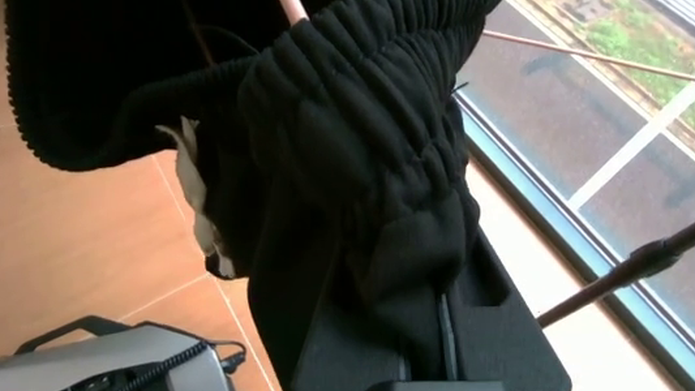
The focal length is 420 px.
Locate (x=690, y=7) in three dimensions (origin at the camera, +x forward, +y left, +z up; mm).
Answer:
(806, -693, 381)

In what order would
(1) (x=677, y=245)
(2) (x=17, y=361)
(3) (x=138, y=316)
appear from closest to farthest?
(1) (x=677, y=245), (2) (x=17, y=361), (3) (x=138, y=316)

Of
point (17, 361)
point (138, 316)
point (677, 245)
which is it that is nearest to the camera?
point (677, 245)

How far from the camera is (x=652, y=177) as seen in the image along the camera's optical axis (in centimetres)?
106.8

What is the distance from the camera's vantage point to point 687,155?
0.96 meters

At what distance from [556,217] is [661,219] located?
28.4 centimetres

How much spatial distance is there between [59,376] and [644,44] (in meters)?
1.41

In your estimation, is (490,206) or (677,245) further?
(490,206)

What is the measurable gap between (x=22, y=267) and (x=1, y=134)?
454mm

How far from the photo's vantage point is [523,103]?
4.312ft

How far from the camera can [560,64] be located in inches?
44.54

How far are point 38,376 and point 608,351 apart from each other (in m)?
1.35

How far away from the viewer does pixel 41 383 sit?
81.6cm

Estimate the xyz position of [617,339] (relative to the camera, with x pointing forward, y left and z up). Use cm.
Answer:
(115.6, -76.9, -41.1)

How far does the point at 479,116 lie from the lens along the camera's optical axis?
4.763ft

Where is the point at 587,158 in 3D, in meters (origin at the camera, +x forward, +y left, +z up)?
(1.217, -0.715, 0.111)

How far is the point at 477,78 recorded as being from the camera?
4.672ft

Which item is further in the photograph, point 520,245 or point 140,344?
point 520,245

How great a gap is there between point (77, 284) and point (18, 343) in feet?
0.57

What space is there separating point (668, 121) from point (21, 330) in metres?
1.61

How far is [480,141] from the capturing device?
4.697ft

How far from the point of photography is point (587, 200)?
1.27 meters
